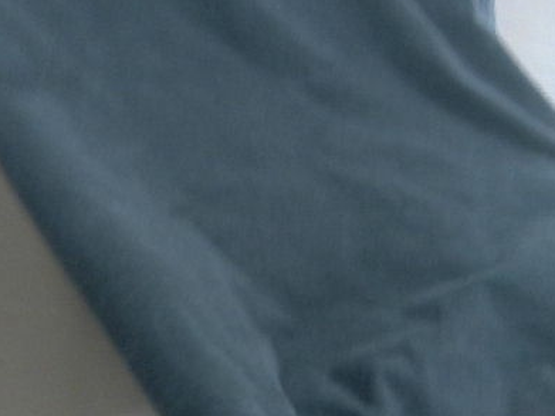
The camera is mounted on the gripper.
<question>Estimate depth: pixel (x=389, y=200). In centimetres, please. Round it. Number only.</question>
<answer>34</answer>
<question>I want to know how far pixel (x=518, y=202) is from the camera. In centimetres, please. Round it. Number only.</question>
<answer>39</answer>
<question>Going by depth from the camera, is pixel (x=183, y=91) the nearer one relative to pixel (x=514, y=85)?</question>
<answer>yes</answer>
